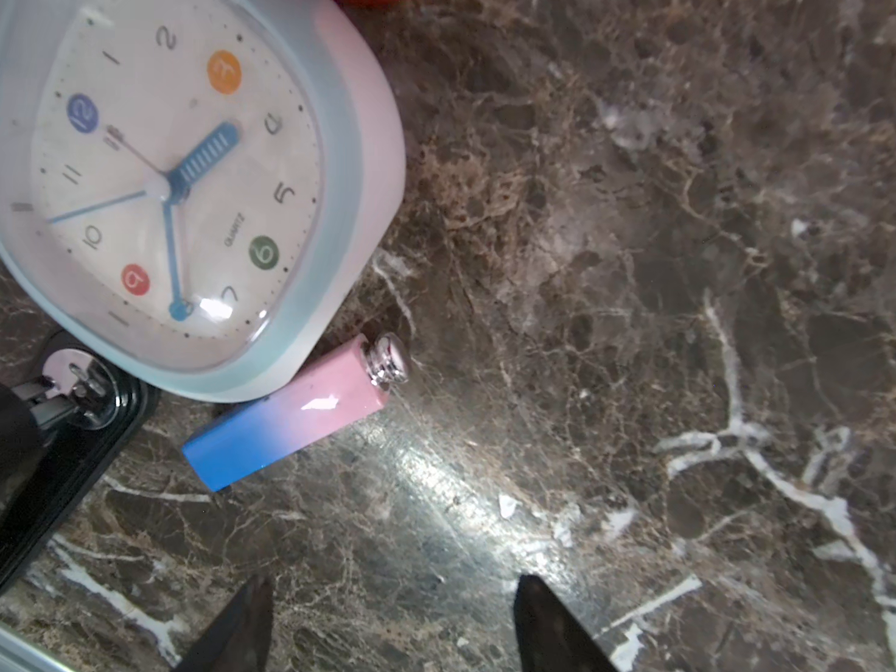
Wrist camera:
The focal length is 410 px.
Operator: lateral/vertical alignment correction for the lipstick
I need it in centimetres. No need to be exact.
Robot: 3 cm left; 2 cm up.
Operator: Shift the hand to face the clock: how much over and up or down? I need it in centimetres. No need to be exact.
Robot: 5 cm left; 8 cm up.
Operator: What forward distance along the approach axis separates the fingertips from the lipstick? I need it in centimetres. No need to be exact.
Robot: 4 cm.
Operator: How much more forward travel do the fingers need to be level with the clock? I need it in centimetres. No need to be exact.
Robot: 4 cm.
